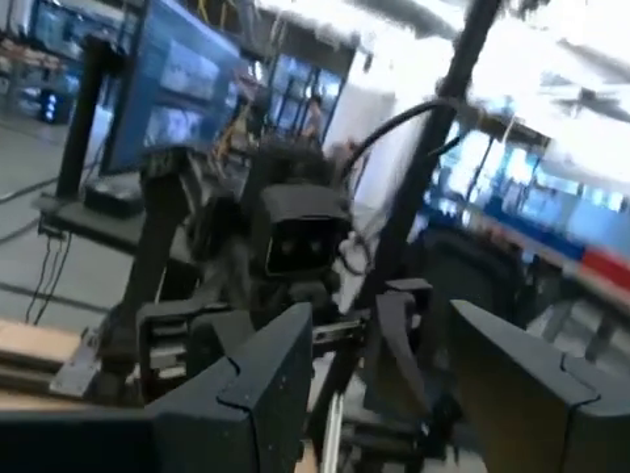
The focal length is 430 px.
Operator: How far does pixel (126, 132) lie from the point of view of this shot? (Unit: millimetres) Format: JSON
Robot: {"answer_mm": 967}
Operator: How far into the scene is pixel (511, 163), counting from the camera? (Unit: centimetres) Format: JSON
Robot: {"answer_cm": 463.1}
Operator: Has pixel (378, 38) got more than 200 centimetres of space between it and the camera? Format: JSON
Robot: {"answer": true}
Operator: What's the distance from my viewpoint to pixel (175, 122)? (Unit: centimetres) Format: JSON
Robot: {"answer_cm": 119.9}
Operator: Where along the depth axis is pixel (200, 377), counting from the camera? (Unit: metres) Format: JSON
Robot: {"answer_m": 0.068}
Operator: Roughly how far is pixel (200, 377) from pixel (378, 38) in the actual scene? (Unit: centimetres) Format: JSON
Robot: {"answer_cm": 500.6}
